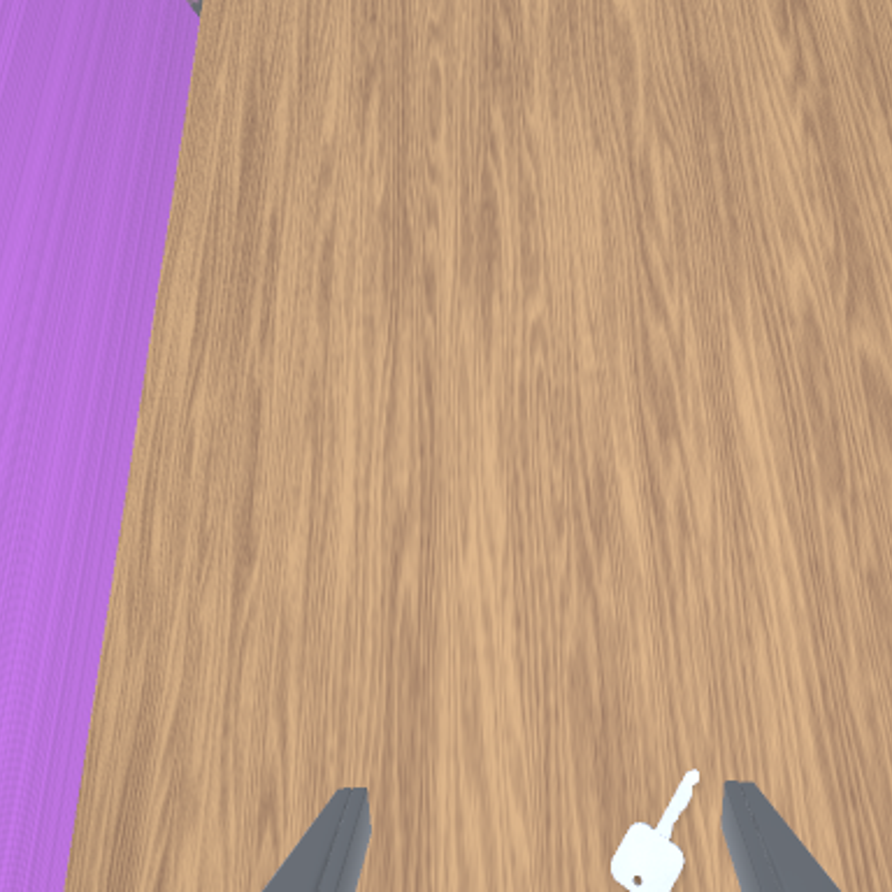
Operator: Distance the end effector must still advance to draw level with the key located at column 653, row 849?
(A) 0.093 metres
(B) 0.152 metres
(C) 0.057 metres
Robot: (B) 0.152 metres
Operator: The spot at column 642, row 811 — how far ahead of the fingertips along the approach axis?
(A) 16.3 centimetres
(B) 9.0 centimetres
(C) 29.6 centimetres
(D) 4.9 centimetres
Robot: (A) 16.3 centimetres
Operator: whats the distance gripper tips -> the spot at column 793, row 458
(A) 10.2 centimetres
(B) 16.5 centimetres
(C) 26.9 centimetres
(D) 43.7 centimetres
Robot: (C) 26.9 centimetres
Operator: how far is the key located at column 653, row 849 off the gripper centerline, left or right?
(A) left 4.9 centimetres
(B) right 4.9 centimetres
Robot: (B) right 4.9 centimetres
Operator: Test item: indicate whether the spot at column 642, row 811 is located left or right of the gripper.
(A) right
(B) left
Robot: (A) right
